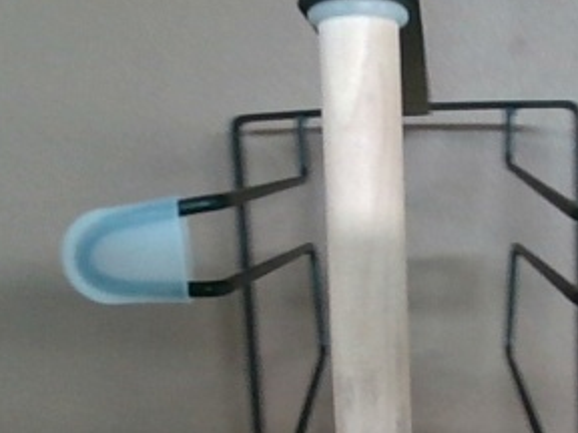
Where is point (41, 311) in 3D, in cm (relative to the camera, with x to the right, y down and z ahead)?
(-10.2, 4.1, 34.6)

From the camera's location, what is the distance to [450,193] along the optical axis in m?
0.333

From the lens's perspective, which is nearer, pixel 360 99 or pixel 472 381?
pixel 360 99

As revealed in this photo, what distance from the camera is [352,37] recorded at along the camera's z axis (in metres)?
0.133

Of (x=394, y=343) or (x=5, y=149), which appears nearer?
(x=394, y=343)

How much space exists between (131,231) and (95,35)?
0.202m

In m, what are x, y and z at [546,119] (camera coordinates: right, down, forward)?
(0.112, -0.043, 0.329)

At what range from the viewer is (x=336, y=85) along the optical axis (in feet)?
0.439

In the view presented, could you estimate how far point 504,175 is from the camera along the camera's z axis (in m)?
0.331

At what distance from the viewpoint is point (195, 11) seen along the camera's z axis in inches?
13.35

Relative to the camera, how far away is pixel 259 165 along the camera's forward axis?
1.110ft

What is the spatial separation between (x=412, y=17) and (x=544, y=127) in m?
0.203

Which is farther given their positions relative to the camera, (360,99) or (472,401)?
(472,401)

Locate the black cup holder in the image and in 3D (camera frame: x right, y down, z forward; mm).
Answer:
[520, 349], at (103, 59, 332)

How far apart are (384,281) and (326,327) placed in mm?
210

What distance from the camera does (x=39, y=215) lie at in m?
0.345

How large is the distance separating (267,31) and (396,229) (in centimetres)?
22.0

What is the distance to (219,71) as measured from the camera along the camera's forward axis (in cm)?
33.9
